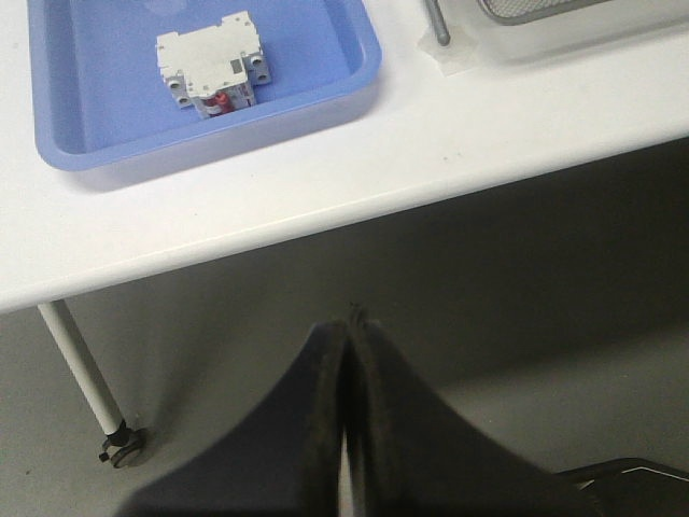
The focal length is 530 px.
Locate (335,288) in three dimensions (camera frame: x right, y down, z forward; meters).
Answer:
(-0.023, 0.122, 1.193)

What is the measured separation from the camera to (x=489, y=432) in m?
1.045

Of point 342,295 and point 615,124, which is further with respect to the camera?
point 342,295

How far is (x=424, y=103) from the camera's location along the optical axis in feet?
1.334

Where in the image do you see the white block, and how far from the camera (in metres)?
(210, 70), 0.382 metres

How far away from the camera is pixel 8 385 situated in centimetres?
117.4

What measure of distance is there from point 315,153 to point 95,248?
17.1 cm

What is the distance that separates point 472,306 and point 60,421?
0.913 m

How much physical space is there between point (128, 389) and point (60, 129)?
90.5 cm

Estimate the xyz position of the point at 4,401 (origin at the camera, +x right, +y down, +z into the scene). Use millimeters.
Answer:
(-744, 364, 1161)

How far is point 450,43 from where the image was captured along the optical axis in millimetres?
428

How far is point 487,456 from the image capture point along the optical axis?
6.8cm

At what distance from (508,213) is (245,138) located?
0.937 m

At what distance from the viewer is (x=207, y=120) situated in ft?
1.230

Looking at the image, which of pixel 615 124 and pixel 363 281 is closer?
pixel 615 124

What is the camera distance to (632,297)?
3.671 feet

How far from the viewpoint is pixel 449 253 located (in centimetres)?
119.7

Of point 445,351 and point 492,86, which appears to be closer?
point 492,86
